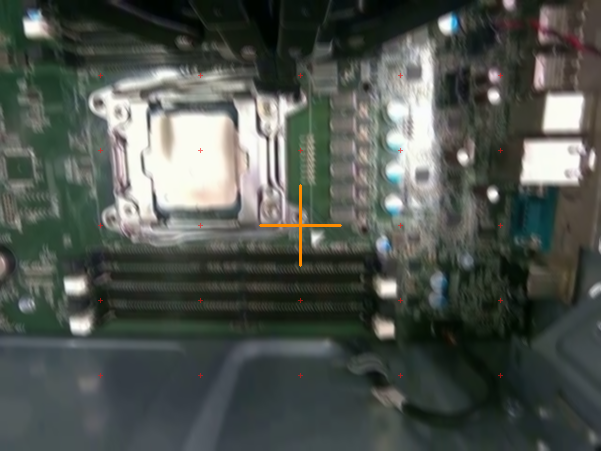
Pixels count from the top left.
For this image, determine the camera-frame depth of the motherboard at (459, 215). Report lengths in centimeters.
about 17.9 centimetres
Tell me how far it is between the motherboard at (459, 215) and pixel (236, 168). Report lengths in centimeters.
about 10.9 centimetres
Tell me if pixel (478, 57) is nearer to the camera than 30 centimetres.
yes
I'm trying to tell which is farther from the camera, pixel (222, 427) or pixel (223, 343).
pixel (223, 343)
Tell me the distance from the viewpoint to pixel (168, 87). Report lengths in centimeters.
about 17.3 centimetres
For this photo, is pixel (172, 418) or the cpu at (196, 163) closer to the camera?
pixel (172, 418)
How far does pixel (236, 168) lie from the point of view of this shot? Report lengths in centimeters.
about 17.3 centimetres
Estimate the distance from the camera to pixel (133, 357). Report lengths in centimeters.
about 18.1 centimetres
